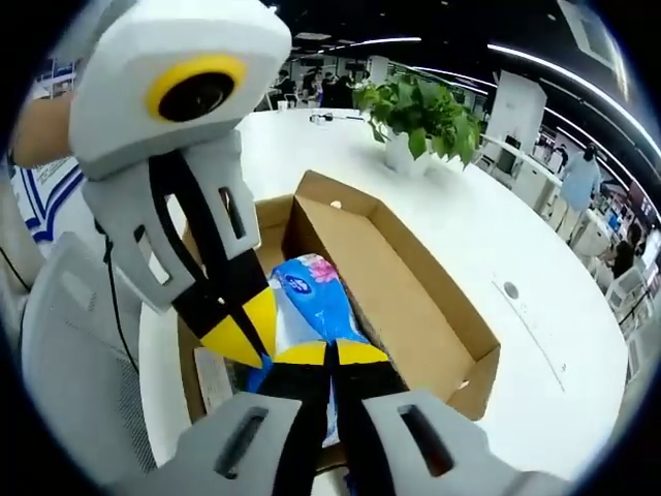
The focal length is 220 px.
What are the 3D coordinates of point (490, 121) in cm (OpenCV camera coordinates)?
(380.7, -295.4, 356.9)

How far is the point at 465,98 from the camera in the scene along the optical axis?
399.9 cm

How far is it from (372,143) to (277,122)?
0.56 meters

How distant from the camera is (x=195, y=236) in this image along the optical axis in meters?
0.09

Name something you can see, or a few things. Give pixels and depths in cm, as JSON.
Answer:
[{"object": "potted plant", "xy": [418, 114], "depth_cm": 41.8}]

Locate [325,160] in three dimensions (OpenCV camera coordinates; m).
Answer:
(-0.017, -0.246, 0.608)

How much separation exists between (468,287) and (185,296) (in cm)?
37.0

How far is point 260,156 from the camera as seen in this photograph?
617 mm

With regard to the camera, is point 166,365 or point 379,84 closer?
point 166,365

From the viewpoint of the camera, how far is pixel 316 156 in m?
0.63

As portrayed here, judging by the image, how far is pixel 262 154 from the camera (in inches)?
24.76

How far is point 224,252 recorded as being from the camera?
0.09 metres

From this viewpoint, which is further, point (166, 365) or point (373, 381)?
point (166, 365)

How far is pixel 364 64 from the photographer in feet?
14.91

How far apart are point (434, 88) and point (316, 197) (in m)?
0.40

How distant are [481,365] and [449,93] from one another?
1.830ft

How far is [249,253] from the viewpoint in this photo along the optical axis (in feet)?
0.34
